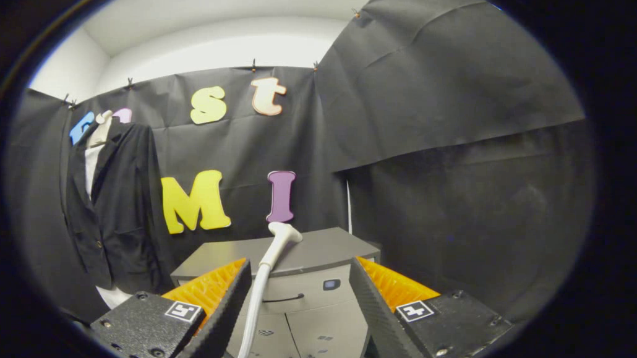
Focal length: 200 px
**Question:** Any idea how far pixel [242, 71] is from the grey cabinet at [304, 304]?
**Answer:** ~1265 mm

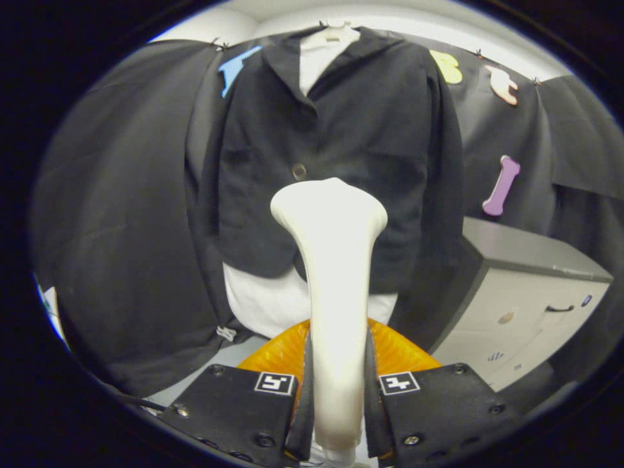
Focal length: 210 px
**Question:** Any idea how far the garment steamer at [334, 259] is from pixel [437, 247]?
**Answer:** ~259 mm

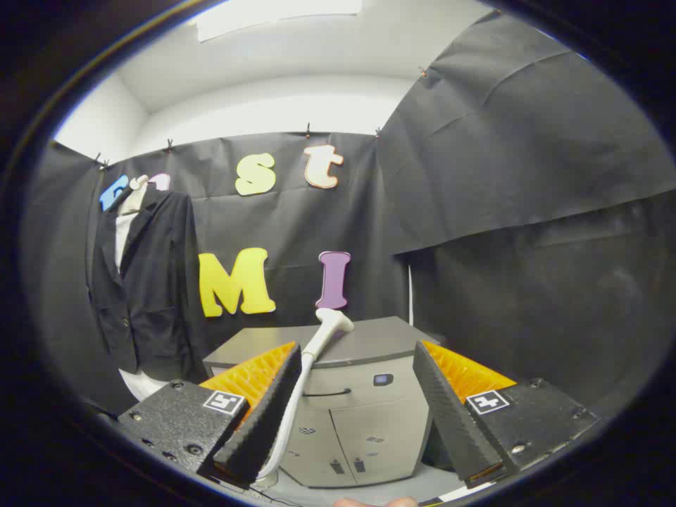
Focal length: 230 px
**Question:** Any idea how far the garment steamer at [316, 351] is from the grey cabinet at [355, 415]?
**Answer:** ~220 mm

